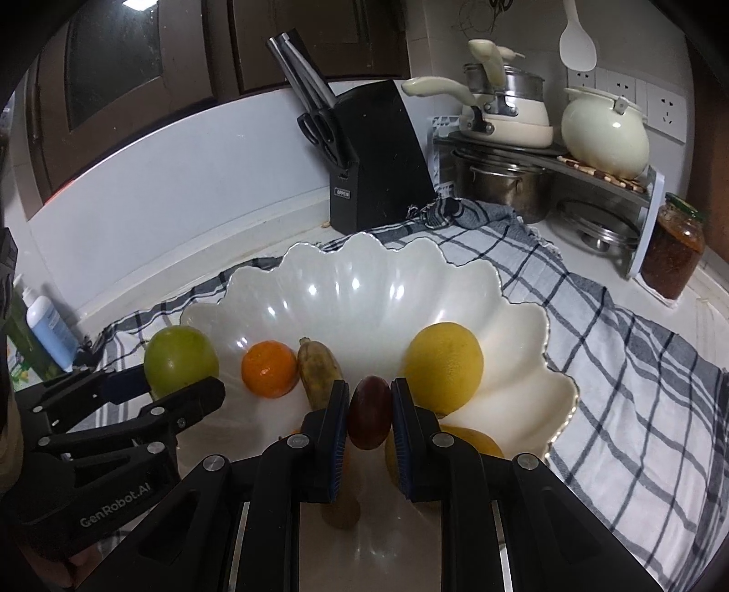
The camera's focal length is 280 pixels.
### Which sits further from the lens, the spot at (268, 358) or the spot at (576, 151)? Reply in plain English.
Given the spot at (576, 151) and the spot at (268, 358), the farther one from the lens is the spot at (576, 151).

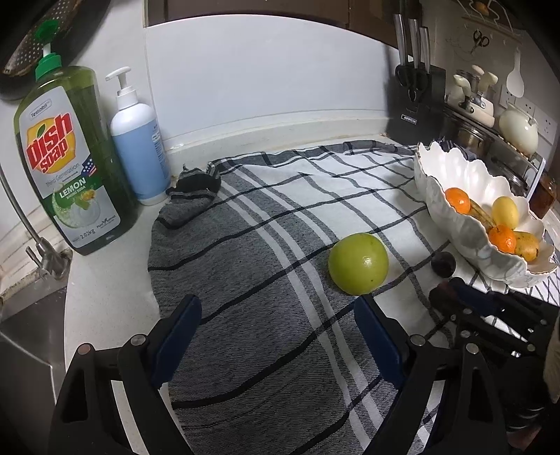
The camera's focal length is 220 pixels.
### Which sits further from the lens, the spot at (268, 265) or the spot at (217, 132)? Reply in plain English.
Given the spot at (217, 132) and the spot at (268, 265), the farther one from the lens is the spot at (217, 132).

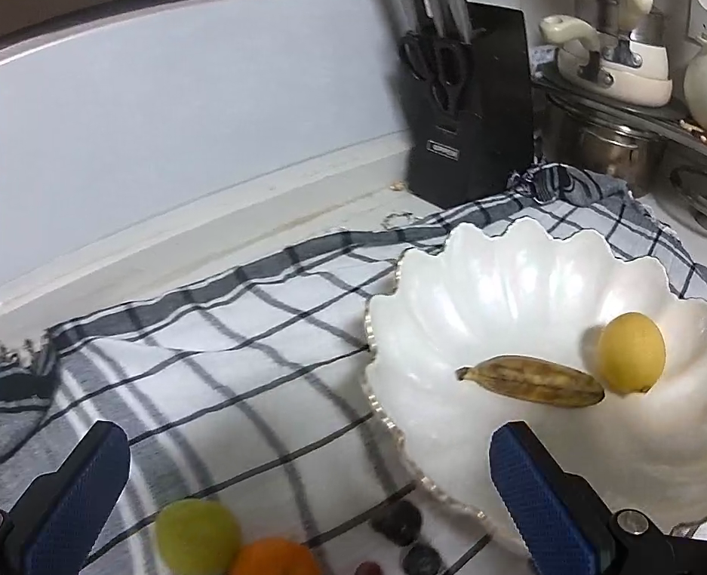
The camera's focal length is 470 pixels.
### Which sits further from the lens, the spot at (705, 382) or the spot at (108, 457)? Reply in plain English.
Given the spot at (108, 457) and the spot at (705, 382), the farther one from the lens is the spot at (705, 382).

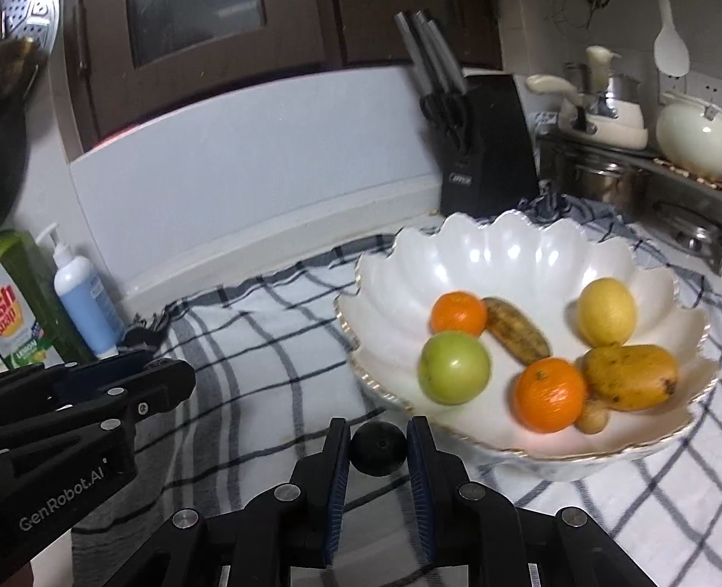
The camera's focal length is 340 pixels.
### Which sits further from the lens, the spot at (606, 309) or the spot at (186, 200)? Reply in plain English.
Given the spot at (186, 200) and the spot at (606, 309), the farther one from the lens is the spot at (186, 200).

